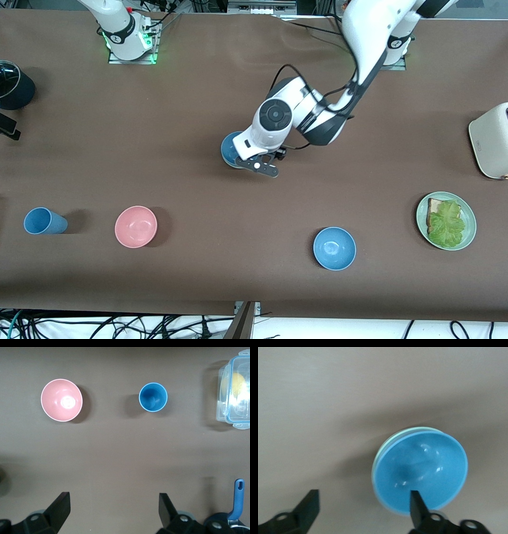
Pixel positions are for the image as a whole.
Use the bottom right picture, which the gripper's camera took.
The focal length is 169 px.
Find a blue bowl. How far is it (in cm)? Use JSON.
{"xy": [422, 466], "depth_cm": 27.7}
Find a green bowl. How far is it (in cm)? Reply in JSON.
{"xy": [384, 448], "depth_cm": 25.0}
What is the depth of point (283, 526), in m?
0.10
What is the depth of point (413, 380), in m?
0.27
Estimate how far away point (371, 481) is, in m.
0.30
